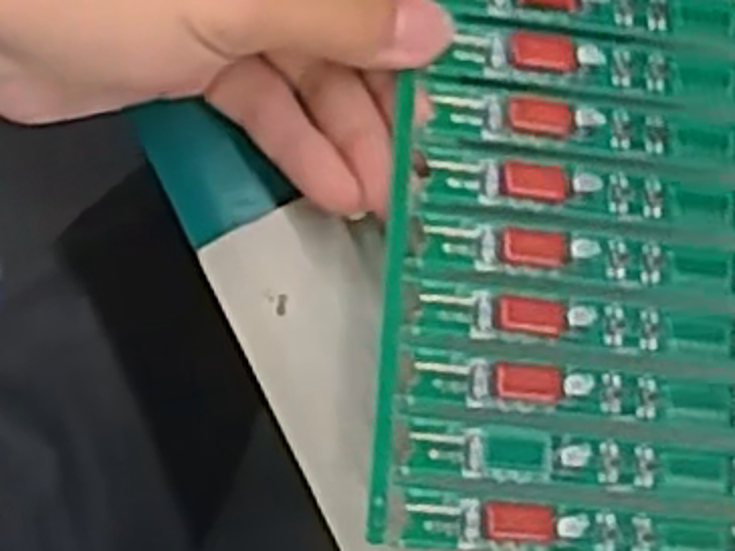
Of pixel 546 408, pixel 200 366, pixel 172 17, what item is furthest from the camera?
pixel 200 366

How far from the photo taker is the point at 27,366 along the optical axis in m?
0.58

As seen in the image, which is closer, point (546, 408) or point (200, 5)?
point (200, 5)

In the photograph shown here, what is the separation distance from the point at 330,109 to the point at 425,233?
4.1 centimetres

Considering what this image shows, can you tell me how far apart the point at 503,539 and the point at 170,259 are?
0.40 metres

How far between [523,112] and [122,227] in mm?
397

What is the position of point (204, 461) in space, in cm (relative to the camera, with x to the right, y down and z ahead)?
(-8.4, 9.6, 68.7)

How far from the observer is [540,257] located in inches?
13.27

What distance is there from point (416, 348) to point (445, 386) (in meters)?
0.01

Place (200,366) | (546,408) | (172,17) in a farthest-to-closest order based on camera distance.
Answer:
(200,366) > (546,408) > (172,17)

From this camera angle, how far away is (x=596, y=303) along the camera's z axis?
33.9cm

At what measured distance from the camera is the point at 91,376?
0.60 meters

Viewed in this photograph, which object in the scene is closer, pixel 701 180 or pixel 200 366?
pixel 701 180

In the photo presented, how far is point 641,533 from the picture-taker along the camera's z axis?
0.34m

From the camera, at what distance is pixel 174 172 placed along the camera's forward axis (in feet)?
1.19

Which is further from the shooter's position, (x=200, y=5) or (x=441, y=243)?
(x=441, y=243)

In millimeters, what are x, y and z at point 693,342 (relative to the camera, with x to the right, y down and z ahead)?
(81, 16, 345)

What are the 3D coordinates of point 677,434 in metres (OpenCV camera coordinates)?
(0.076, 0.039, 0.341)

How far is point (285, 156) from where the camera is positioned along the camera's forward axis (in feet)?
1.13

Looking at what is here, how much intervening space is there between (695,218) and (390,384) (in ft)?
0.30

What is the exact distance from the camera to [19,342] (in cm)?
60.2

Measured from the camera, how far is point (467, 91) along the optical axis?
1.116 feet
